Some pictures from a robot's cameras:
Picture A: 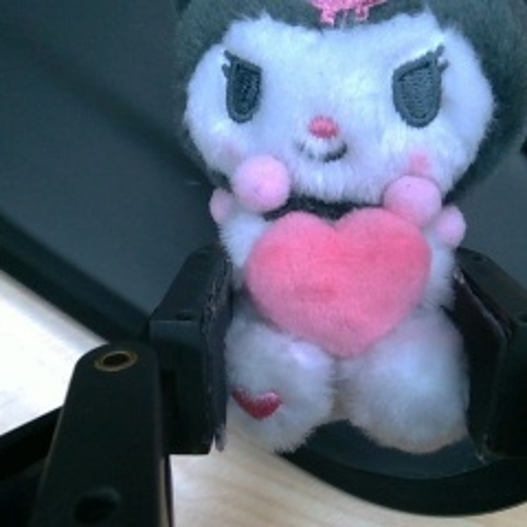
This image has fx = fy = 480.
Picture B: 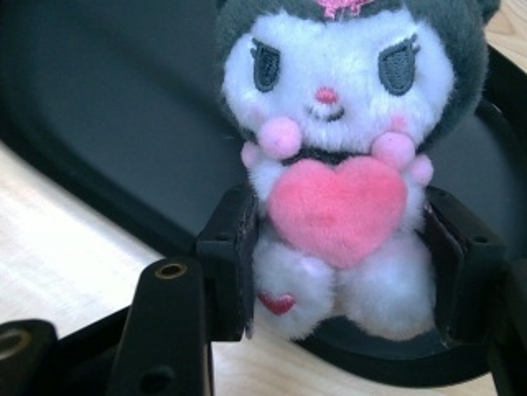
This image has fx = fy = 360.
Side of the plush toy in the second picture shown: right.
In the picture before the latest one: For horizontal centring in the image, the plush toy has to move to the left.
